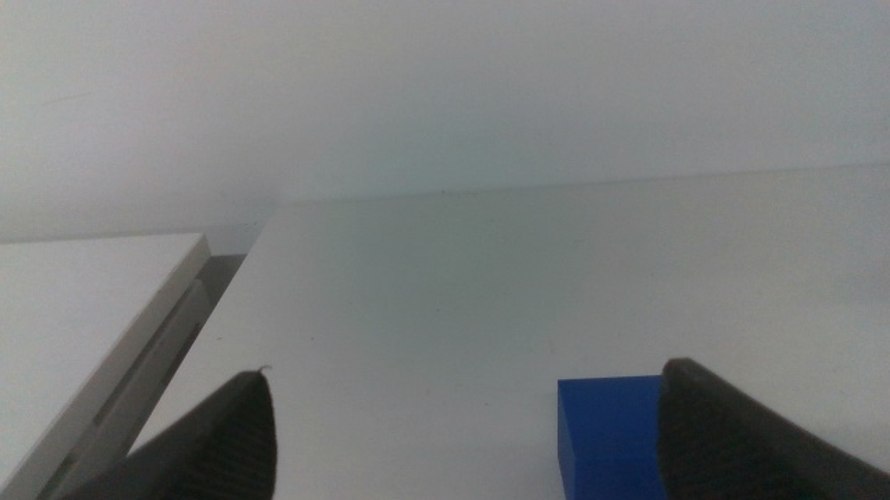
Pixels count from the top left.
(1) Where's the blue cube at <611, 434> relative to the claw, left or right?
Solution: Right
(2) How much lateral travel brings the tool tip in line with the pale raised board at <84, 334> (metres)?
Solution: 0.267 metres left
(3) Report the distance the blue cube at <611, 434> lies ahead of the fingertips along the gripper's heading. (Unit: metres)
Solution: 0.127 metres
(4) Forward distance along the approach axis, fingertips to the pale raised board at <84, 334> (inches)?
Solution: 12.2 inches
